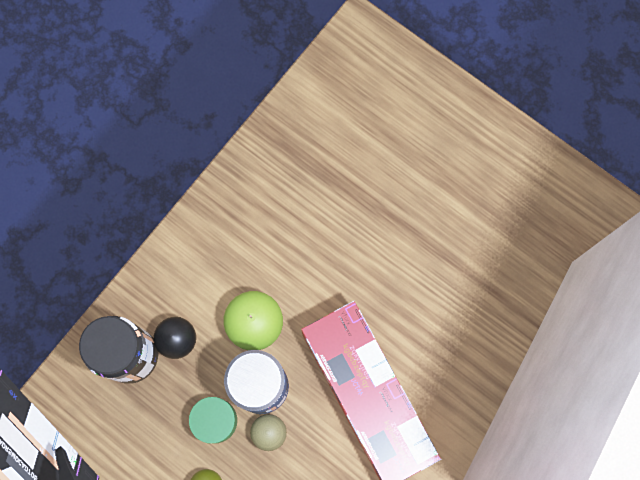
**Question:** Let's figure out how wide the cylinder located at (213, 420) is. Report lengths in cm.
**Answer:** 5.5 centimetres

**Question:** Tell me the distance from the viewpoint to the can located at (256, 382). Report lengths in cm.
**Answer:** 104.7 centimetres

**Question:** How wide does the hand have to open to take the jar located at (118, 350) in cm?
**Answer:** 6.6 centimetres

**Question:** the can located at (256, 382), width
Report lengths in cm.
**Answer:** 7.2 centimetres

**Question:** How far back from the lens is the jar located at (118, 350) in cm?
**Answer:** 105.0 centimetres

